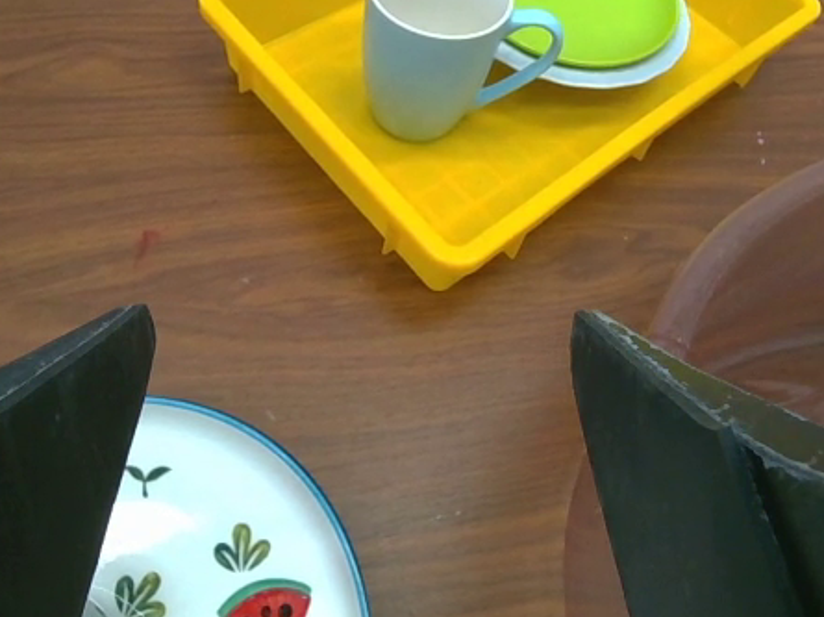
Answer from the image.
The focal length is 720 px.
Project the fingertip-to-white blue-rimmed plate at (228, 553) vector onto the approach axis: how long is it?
0.009 m
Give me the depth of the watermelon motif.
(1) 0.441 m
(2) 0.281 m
2
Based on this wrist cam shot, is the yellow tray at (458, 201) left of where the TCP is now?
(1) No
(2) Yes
1
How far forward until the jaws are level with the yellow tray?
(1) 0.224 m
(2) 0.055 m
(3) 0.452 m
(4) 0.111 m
1
